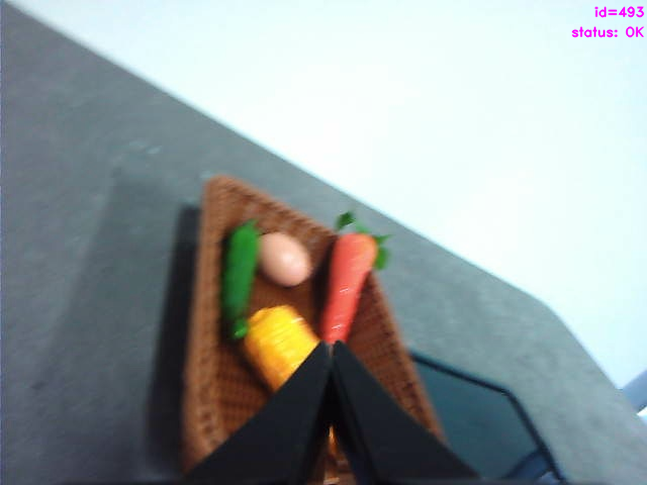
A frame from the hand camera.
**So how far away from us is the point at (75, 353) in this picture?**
11.4 inches

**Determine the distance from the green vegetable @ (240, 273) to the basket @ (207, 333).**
4.9 inches

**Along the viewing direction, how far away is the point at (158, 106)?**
26.7 inches

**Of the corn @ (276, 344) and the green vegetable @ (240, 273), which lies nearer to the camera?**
The corn

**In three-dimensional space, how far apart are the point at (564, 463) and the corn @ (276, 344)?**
18.1 inches

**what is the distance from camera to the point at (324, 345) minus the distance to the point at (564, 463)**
-17.8 inches

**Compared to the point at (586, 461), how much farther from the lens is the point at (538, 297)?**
20.2 inches

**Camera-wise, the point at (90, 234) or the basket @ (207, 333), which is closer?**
The basket @ (207, 333)

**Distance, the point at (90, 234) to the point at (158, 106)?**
14.1 inches

